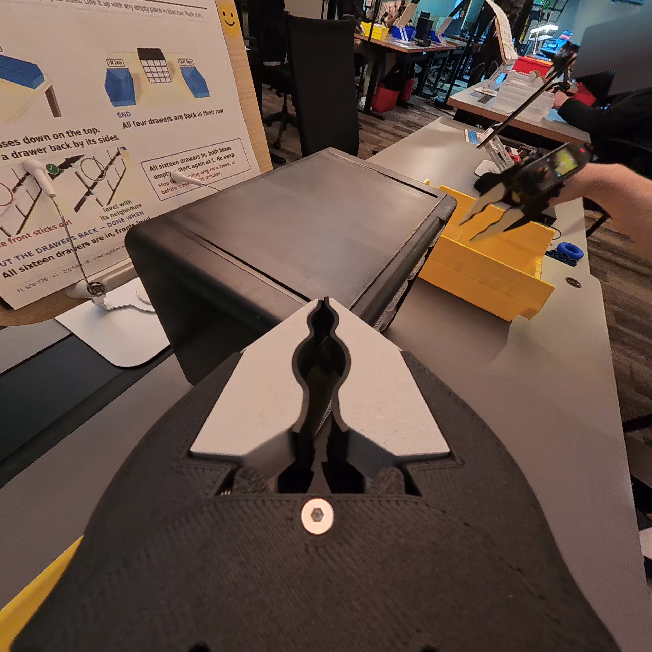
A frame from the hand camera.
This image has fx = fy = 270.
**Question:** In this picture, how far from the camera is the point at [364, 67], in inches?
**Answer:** 135.4 in or so.

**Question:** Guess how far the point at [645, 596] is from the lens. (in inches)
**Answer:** Somewhere near 10.8 in.

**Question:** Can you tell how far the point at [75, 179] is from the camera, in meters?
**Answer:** 0.215 m from the camera.

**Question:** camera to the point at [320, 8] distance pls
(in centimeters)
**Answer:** About 280.5 cm.

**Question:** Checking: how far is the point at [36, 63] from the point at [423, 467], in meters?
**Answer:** About 0.325 m apart.

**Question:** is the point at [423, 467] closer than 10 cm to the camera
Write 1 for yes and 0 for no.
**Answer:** 1

